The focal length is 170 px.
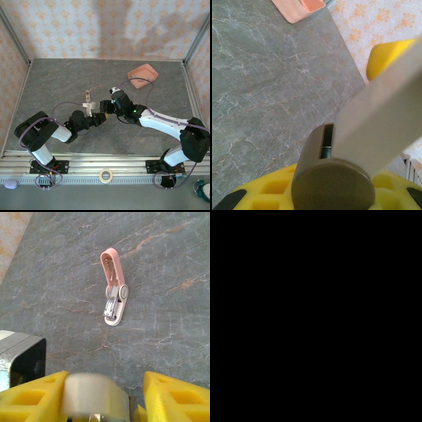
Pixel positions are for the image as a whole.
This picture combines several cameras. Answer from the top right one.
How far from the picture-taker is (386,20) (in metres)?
0.62

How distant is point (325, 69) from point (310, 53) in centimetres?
5.2

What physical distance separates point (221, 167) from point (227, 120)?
41 millimetres

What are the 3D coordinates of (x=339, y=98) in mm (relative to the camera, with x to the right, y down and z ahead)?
(49, -13, 372)

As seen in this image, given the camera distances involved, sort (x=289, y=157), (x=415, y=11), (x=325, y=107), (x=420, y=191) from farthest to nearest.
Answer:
(x=415, y=11), (x=325, y=107), (x=289, y=157), (x=420, y=191)

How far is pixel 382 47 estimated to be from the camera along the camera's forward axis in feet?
0.25

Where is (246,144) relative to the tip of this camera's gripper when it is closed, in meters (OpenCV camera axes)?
(-0.073, 0.002, 0.071)

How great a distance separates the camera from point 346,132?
0.06 m

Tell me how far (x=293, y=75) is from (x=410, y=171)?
0.54 m

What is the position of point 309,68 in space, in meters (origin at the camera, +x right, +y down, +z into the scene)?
(-0.014, -0.068, 0.326)

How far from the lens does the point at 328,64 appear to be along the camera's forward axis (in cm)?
40.9

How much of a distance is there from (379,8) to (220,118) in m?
0.69

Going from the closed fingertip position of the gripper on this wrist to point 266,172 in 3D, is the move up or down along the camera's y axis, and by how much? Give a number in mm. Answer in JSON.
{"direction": "down", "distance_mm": 30}

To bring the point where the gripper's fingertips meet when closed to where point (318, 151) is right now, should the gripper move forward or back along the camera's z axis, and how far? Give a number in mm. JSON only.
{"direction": "back", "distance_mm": 33}

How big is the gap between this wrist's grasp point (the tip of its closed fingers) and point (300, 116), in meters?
0.15

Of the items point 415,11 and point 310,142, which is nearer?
point 310,142

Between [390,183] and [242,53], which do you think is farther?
[242,53]

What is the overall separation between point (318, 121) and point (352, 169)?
220 millimetres

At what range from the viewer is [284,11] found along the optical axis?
0.33 meters

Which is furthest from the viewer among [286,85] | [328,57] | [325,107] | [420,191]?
[328,57]

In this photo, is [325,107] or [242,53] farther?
[325,107]

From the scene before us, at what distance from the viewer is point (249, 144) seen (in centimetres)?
16.6

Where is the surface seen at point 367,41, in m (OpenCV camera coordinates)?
(0.202, -0.251, 0.669)

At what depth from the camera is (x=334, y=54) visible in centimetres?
47.5

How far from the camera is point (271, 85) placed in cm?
22.6

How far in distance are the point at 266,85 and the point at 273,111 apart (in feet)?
0.11

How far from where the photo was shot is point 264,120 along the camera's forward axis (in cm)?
19.3
